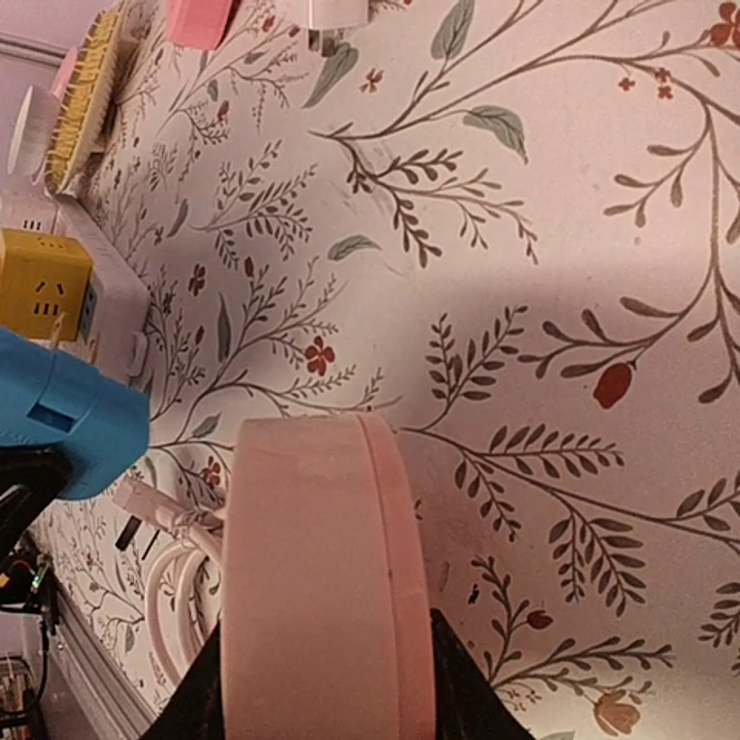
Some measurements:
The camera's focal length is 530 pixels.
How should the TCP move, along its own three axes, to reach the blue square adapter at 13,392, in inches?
3 left, 1 up, 2 forward
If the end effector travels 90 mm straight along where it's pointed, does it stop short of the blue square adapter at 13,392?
no
